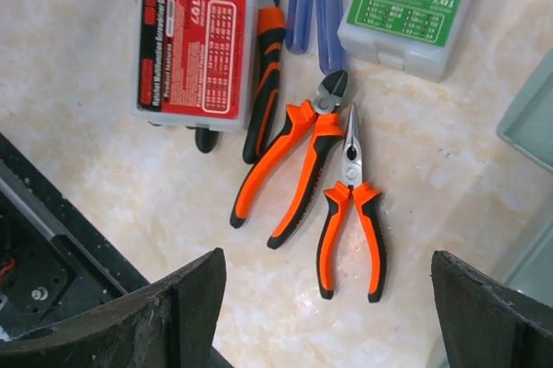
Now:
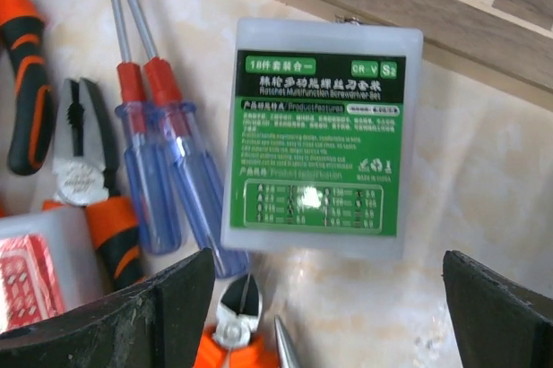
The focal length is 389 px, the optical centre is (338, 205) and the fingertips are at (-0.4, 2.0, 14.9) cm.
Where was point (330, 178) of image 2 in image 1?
[413, 4]
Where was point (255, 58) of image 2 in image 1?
out of view
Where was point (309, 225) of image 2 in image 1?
[393, 30]
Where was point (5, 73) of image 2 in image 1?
out of view
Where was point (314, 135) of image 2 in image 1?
out of view
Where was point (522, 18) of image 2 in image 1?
out of view
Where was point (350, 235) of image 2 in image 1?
[416, 41]
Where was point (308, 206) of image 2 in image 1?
[396, 19]
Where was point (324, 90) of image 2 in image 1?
out of view
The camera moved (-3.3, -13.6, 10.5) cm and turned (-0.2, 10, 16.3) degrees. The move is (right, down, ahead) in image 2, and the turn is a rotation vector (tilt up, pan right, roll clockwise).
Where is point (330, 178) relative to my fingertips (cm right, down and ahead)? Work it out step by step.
In image 1: (413, 4)
Lens distortion: small
Without the rotation = (413, 4) rotated by (0.2, -10, -16.3) degrees = (286, 0)
Parallax in y = 0 - 178 = -178 px
Pixels from centre = 0 - 205 = -205 px
Depth = (focal length * move down - pixels from centre * move ahead) / parallax = (389 * (-13.6) - (-205) * 10.5) / (-178) = (-5290.4 - (-2152.5)) / (-178) = -3137.9 / (-178) = 17.6 cm
Right of the camera = (x - centre x) * depth / focal length = (330 - 338) * 17.6 / 389 = -0.4 cm
Down from the camera = (y - centre y) * depth / focal length = (178 - 205) * 17.6 / 389 = -1.2 cm
From the fingertips = (right, down, depth) - fingertips = (-0.4, -1.2, 17.6) - (-0.4, 2.0, 14.9) = (0.0, -3.2, 2.7) cm
Between the fingers? no
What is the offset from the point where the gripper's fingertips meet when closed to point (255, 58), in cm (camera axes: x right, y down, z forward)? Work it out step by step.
In image 1: out of view, so can't triangulate
Estimated depth ≈ 17.1 cm
Right of the camera = (x - centre x) * depth / focal length = (255 - 338) * 17.1 / 389 = -3.6 cm
Down from the camera = (y - centre y) * depth / focal length = (58 - 205) * 17.1 / 389 = -6.5 cm
From the fingertips = (right, down, depth) - fingertips = (-3.6, -6.5, 17.1) - (-0.4, 2.0, 14.9) = (-3.2, -8.5, 2.2) cm
Between the fingers? no
